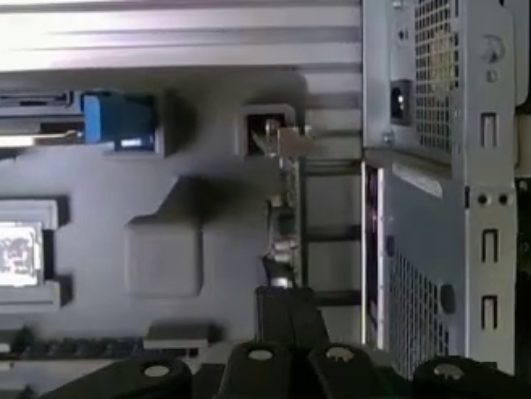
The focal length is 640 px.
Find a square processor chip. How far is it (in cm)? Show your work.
Position in the image: (8, 244)
Endpoints: (10, 223), (10, 286)
Size in pixels = 286 - 223 = 63 px
Real size ≈ 3.6 cm
Distance from the camera = focal length * real size / size in pixels = 640 * 3.6 / 63 = 36.6 cm
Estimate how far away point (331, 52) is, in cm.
37.8
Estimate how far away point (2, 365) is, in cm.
36.0
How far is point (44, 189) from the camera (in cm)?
37.0
